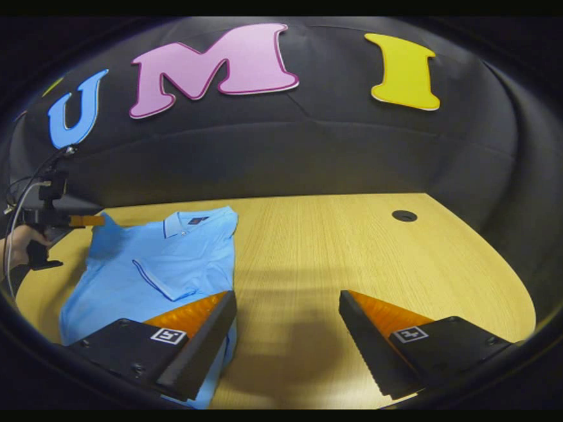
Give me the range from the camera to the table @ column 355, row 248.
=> 30.1 centimetres
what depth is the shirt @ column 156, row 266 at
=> 28.2 centimetres
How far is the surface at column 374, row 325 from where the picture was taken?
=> 8.0 centimetres
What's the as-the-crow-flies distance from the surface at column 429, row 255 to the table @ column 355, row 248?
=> 14.3 centimetres
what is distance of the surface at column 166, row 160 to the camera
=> 44.0 centimetres
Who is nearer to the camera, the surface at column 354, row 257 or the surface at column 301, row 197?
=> the surface at column 354, row 257
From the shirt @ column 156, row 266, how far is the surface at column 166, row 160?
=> 32.5 centimetres
